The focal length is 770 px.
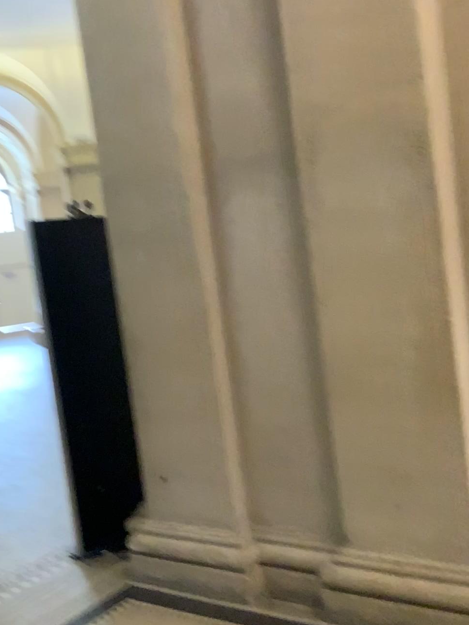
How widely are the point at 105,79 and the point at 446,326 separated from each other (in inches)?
73.4

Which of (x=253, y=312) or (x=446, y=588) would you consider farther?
(x=253, y=312)

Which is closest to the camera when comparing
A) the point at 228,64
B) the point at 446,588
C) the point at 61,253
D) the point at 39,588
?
the point at 446,588

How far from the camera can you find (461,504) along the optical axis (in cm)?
277

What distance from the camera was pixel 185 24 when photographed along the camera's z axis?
3.29m

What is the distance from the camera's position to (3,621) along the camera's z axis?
3456 millimetres

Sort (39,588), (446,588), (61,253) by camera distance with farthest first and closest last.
(61,253) → (39,588) → (446,588)

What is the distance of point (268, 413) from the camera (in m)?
3.32

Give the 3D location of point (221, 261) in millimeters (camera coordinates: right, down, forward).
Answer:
(-57, -223, 3361)

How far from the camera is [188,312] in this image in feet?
11.1

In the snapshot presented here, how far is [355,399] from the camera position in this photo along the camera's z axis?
9.70 feet

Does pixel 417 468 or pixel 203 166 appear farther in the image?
pixel 203 166

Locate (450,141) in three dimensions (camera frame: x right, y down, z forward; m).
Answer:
(0.77, -0.61, 2.75)

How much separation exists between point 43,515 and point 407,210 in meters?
3.21

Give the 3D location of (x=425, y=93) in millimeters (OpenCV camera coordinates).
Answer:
(658, -755, 2666)

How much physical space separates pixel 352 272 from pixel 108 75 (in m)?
1.45

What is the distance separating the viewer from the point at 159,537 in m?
3.61

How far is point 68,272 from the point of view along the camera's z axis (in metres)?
4.15

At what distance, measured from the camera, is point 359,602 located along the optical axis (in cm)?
298

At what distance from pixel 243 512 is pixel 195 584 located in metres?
0.38

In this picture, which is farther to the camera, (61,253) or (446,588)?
(61,253)

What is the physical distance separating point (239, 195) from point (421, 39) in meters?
0.97

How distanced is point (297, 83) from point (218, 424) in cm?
148
